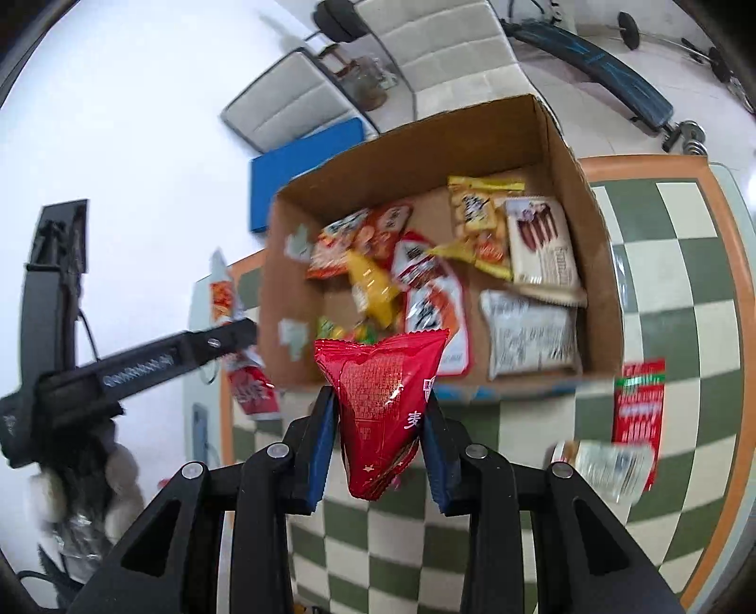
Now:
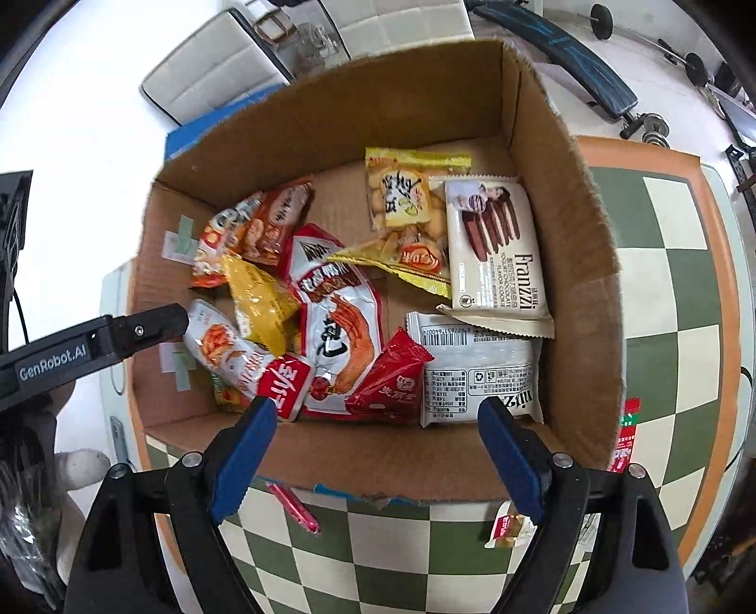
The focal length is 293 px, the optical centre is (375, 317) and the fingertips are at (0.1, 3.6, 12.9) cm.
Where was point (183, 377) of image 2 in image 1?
[296, 350]
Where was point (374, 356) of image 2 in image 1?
[460, 326]
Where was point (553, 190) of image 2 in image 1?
[575, 203]
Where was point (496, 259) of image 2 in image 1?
[542, 251]
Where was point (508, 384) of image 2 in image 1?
[553, 338]
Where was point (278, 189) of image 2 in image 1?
[383, 207]
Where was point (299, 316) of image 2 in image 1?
[402, 300]
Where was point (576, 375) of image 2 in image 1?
[600, 331]
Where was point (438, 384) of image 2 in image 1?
[504, 342]
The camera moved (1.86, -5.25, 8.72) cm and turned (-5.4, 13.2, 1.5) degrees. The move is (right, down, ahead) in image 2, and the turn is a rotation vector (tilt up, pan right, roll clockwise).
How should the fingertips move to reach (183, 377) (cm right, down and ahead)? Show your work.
Match in image 1: (296, 350)
Lens distortion: too large to triangulate
Depth by eye ≈ 26.0 cm
Right of the camera ≈ -20.6 cm
Down from the camera ≈ 6.5 cm
Offset = (right, down, depth) - fingertips = (-20.6, 6.5, 26.0) - (0.1, 3.6, 12.9) = (-20.7, 2.9, 13.1) cm
Between the fingers? no
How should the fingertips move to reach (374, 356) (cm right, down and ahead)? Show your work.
Match in image 1: (460, 326)
Lens distortion: small
With the camera's turn undone = (460, 326) rotated by (5.4, -13.2, -1.5) degrees = (390, 297)
Shift in y = 297 - 356 = -59 px
Pixels from centre = 297 - 317 = -20 px
Depth = (focal length × move down - pixels from centre × move ahead) / shift = (293 × (-5.25) - (-20) × 8.72) / (-59) = (-1538.25 - (-174.4)) / (-59) = -1363.85 / (-59) = 23.1 cm
Right of the camera = (x - centre x) × depth / focal length = (374 - 375) × 23.1 / 293 = -0.1 cm
Down from the camera = (y - centre y) × depth / focal length = (356 - 317) × 23.1 / 293 = 3.1 cm
Offset = (right, down, depth) - fingertips = (-0.1, 3.1, 23.1) - (0.1, 3.6, 12.9) = (-0.2, -0.5, 10.2) cm
Between the fingers? no
